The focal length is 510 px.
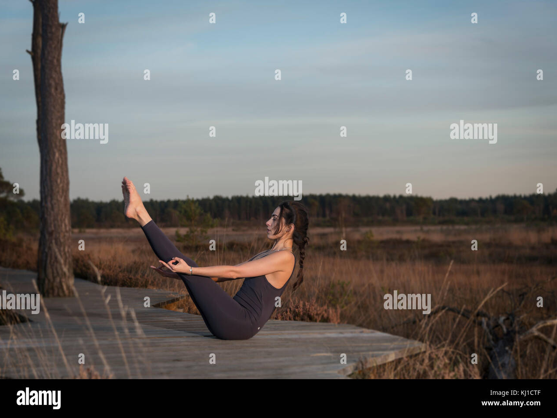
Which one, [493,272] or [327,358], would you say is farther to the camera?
[493,272]

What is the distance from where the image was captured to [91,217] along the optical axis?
42.4 m

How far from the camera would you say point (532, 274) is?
49.0ft

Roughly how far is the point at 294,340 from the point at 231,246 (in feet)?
37.8

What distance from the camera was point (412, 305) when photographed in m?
7.86

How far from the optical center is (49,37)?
737cm

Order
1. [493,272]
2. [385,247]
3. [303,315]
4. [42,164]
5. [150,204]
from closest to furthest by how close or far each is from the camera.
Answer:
[303,315] < [42,164] < [493,272] < [150,204] < [385,247]

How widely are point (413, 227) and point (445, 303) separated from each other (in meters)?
44.9

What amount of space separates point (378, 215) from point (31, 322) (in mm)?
60323

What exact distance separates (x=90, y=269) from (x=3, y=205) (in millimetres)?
22694

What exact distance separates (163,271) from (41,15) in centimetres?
553

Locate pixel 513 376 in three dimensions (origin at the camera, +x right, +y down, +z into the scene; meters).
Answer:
(2.16, 1.54, 4.67)

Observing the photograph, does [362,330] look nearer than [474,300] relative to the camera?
Yes

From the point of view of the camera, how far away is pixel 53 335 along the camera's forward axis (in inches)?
168

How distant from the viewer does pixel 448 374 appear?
348 cm

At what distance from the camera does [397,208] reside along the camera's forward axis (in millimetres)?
65937

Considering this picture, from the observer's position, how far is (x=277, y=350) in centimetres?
360

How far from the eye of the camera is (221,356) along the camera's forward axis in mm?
3404

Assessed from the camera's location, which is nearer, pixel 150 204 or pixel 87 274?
pixel 87 274

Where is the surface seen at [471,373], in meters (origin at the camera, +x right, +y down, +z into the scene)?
(1.34, 1.14, 3.53)

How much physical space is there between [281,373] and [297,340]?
927 mm

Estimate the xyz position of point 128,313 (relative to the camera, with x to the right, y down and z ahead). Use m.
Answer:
(-1.57, 1.10, 5.33)

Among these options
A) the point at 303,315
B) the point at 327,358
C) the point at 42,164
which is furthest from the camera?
the point at 42,164
